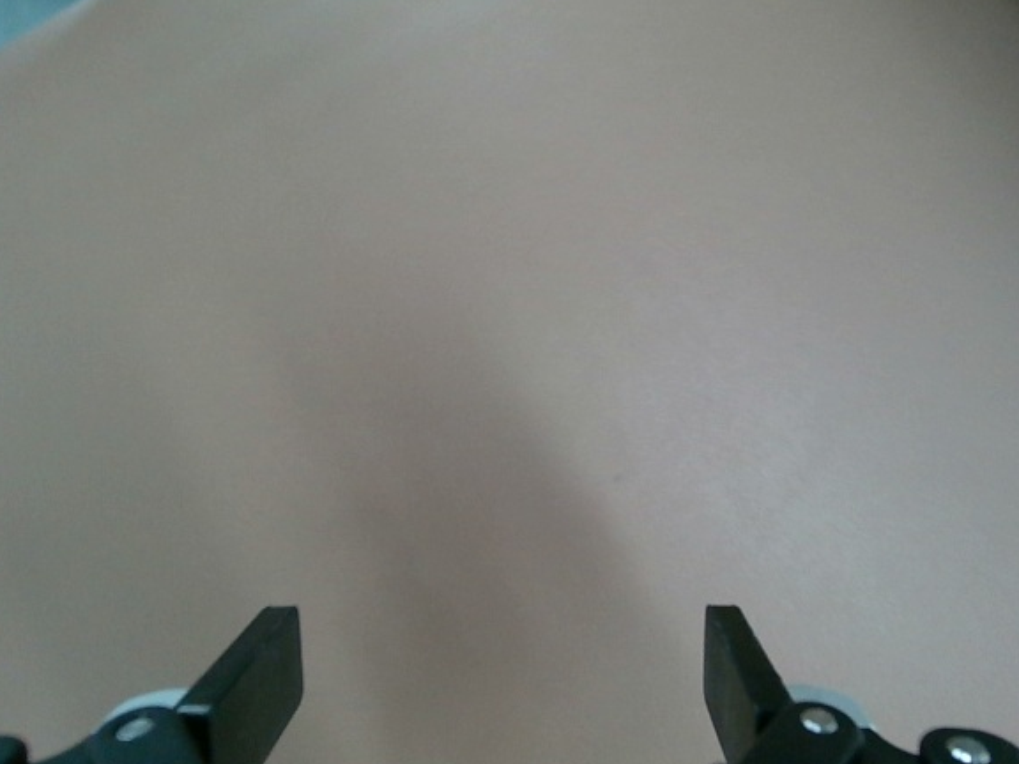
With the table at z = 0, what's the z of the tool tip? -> Roughly 20.4 cm
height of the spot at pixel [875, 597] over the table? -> Roughly 0.0 cm
